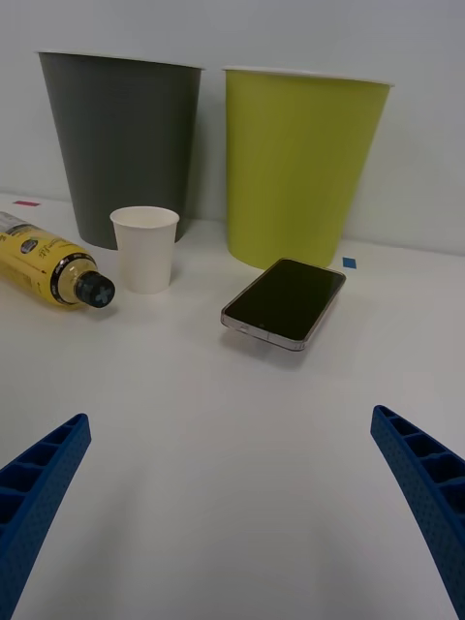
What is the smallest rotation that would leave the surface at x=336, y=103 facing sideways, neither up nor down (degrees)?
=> 10
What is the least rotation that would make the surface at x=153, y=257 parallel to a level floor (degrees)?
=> 82
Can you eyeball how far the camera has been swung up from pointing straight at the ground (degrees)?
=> 59
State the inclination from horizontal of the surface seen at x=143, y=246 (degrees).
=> 81
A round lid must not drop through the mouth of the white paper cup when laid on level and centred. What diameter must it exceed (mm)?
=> 66
